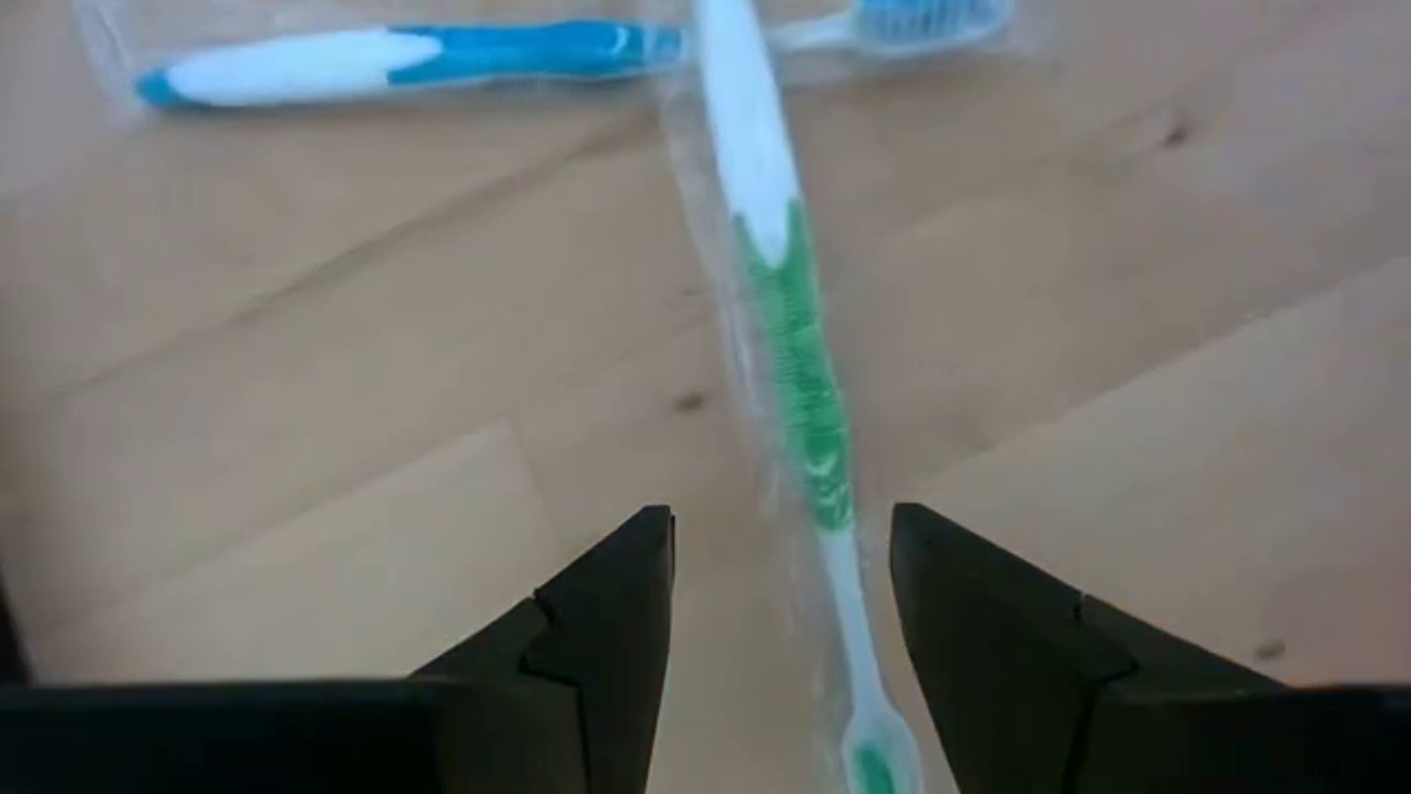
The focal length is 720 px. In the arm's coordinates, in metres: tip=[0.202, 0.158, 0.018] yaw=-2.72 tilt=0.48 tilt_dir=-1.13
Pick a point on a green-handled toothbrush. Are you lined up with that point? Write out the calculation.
Green-handled toothbrush: at (796, 378)
Going straight down, the gripper lands at: (767, 522)
Error right in the picture ≈ 0.005 m
Error up in the picture ≈ 0.026 m
Picture right, in the arm's axes = (cos(yaw), sin(yaw)) = (cos(-2.72), sin(-2.72)) = (-0.912, -0.409)
Picture up, in the arm's axes = (-sin(yaw), cos(yaw)) = (0.409, -0.912)
Move = error right * picture right + error up * picture up = 0.005 * (-0.912, -0.409) + 0.026 * (0.409, -0.912) = (0.006, -0.026) m
Target = tip + move = (0.202, 0.158) + (0.006, -0.026) = (0.208, 0.132) m
Length of the move = sqrt(0.006^2 + (-0.026)^2) = 0.027 m
Lined up (within 0.02 m)? 0.027 >= 0.02, so no
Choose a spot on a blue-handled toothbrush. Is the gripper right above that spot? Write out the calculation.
Blue-handled toothbrush: at (419, 62)
Going straight down, the gripper lands at: (767, 522)
Error right in the picture ≈ -0.069 m
Error up in the picture ≈ 0.091 m
Picture right, in the arm's axes = (cos(yaw), sin(yaw)) = (cos(-2.72), sin(-2.72)) = (-0.912, -0.409)
Picture up, in the arm's axes = (-sin(yaw), cos(yaw)) = (0.409, -0.912)
Move = error right * picture right + error up * picture up = -0.069 * (-0.912, -0.409) + 0.091 * (0.409, -0.912) = (0.100, -0.055) m
Target = tip + move = (0.202, 0.158) + (0.100, -0.055) = (0.302, 0.103) m
Length of the move = sqrt(0.100^2 + (-0.055)^2) = 0.114 m
Lined up (within 0.02 m)? 0.114 >= 0.02, so no
